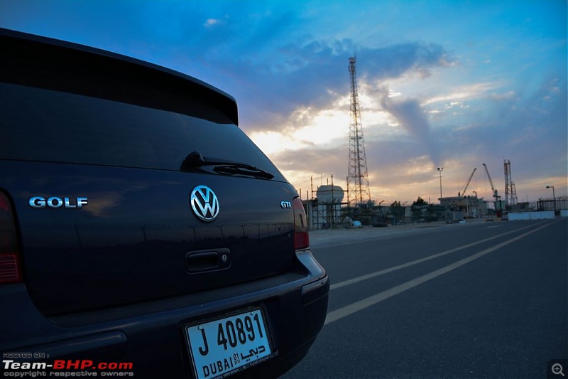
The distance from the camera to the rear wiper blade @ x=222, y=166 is 6 feet.
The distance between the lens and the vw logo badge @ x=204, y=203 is 5 feet.
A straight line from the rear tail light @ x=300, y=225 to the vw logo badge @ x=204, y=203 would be 2 feet long.
